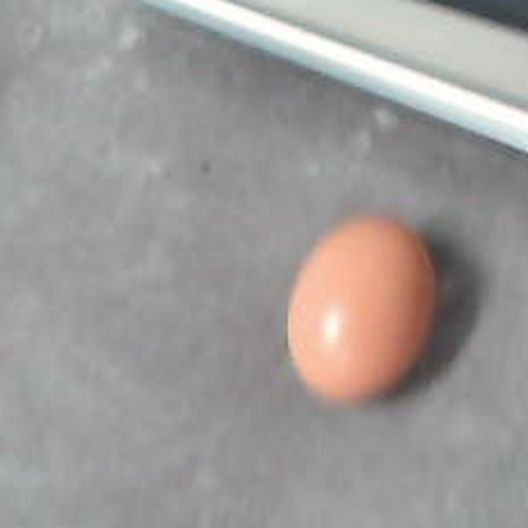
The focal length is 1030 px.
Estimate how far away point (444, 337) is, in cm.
33.2
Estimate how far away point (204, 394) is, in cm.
35.5
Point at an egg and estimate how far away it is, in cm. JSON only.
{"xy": [360, 312], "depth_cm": 30.6}
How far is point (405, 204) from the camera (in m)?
0.355
